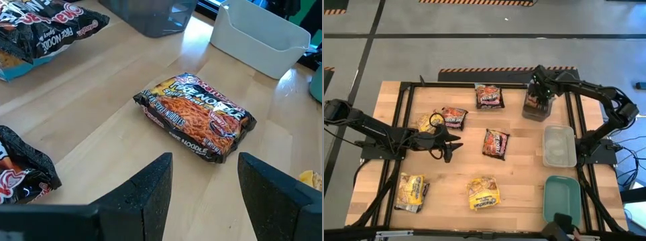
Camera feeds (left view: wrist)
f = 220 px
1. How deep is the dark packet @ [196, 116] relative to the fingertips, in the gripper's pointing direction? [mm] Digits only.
154
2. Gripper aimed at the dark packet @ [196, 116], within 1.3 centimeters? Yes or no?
no
